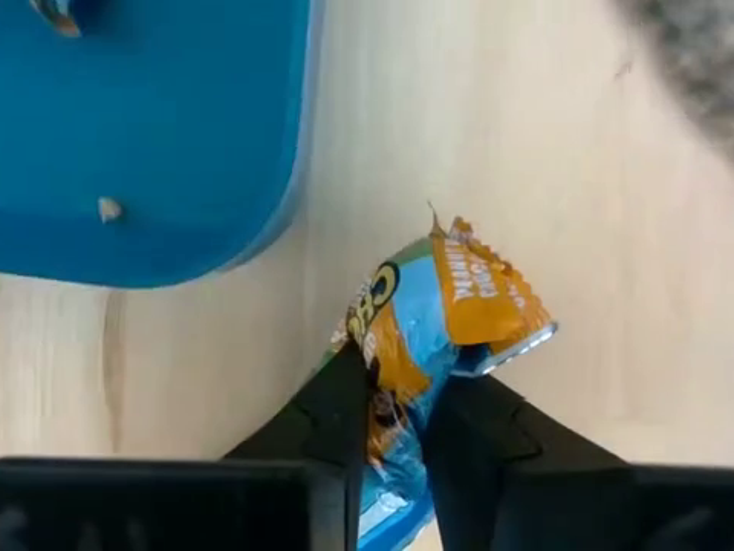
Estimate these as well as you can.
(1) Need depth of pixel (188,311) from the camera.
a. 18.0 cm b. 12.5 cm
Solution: b
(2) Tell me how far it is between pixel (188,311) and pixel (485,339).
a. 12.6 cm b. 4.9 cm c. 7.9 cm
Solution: c
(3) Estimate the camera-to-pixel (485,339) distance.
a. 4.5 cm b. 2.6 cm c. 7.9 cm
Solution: c
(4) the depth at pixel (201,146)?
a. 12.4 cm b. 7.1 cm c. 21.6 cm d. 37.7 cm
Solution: a
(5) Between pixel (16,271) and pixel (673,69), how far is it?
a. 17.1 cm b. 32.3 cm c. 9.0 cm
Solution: a
